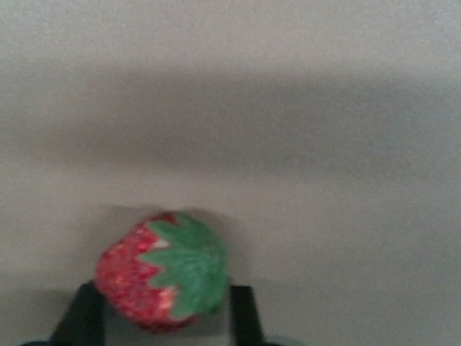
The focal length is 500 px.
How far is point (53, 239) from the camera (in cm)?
15.3
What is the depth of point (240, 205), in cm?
15.5
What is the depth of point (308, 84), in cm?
14.9
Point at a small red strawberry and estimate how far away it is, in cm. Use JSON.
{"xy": [161, 275], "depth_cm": 13.5}
